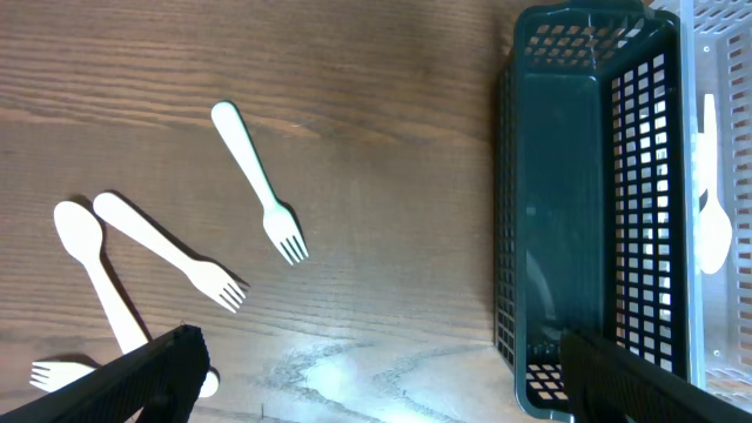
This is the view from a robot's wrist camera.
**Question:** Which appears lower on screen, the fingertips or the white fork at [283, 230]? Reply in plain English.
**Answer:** In the camera image, the fingertips appear lower than the white fork at [283, 230].

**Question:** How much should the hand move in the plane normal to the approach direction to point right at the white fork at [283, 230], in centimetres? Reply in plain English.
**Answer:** Move 8.4 centimetres left and 9.2 centimetres down.

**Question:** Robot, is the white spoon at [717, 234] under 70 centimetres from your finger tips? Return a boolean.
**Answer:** True

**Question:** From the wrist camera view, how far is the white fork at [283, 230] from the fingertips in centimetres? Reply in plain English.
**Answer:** About 25.8 centimetres from the white fork at [283, 230].

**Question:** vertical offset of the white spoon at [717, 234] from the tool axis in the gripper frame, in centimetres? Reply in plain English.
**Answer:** Move 10.2 centimetres down.

